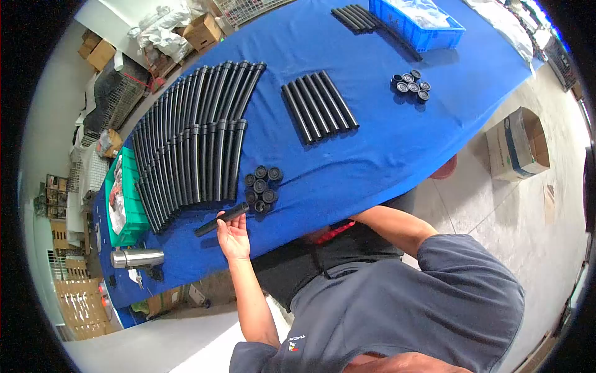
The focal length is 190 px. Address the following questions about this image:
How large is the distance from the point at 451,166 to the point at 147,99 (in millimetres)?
3514

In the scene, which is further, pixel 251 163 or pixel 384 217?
pixel 251 163

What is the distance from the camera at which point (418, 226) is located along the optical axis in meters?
0.347

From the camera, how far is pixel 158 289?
56.7 cm

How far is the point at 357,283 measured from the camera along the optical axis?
320mm

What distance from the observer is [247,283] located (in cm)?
41.8

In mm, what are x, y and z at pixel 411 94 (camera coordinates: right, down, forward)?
(294, -271, 439)

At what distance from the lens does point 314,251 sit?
53.8 centimetres

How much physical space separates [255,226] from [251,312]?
22.8 centimetres

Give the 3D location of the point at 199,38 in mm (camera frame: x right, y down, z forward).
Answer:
(-1211, -1665, 1333)

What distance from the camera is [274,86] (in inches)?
21.16

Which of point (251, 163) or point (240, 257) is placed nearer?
point (240, 257)

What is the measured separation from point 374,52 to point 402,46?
119mm

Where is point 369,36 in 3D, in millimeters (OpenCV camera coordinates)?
(218, -549, 494)

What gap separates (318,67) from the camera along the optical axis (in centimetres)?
51.4

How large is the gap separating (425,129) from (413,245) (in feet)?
1.012

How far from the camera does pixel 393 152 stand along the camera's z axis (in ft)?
1.451

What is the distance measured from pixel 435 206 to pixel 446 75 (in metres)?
0.822

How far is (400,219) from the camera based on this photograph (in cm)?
37.5

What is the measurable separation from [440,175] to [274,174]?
0.843m
